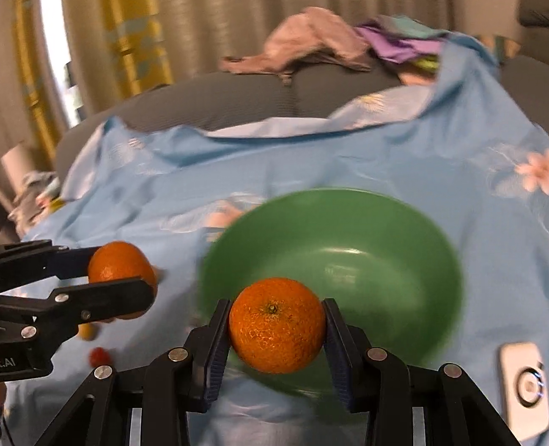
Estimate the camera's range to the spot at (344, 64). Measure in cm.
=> 51.2
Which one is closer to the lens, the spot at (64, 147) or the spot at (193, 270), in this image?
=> spot at (193, 270)
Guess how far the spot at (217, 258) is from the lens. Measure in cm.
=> 22.2
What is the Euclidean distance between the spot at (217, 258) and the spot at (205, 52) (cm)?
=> 98.7
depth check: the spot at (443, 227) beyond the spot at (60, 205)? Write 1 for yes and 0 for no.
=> 0
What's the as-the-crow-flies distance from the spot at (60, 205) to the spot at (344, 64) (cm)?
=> 89.4
